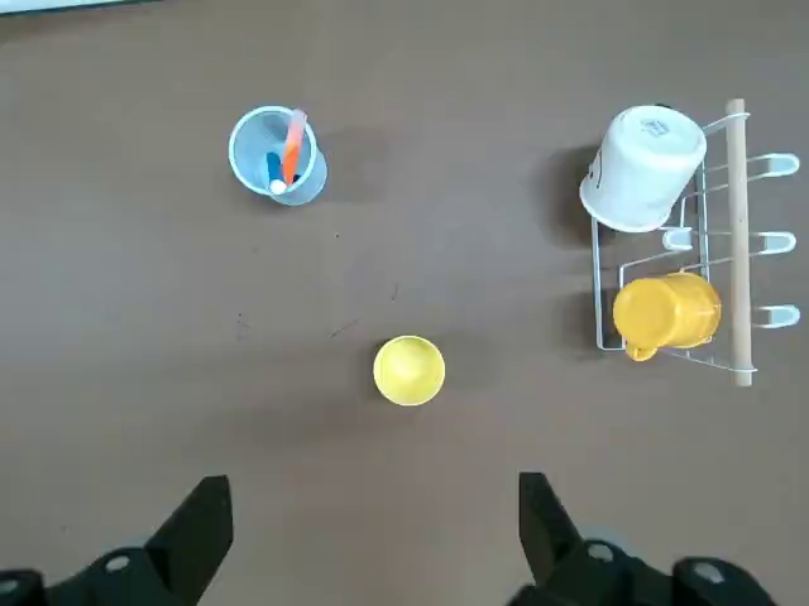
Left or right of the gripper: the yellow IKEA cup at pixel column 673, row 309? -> right
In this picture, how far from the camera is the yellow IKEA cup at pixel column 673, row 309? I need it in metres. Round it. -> 0.43 m
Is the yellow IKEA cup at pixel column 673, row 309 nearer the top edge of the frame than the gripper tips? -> yes
